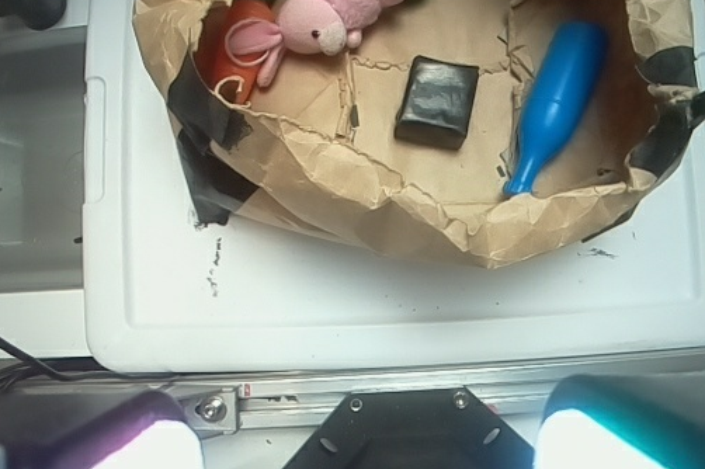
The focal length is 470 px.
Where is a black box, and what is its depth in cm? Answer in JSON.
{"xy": [437, 98], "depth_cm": 26.8}
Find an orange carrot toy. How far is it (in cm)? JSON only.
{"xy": [250, 14], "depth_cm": 26.7}
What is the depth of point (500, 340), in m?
0.277
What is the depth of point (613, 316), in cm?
27.6
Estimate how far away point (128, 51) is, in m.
0.295
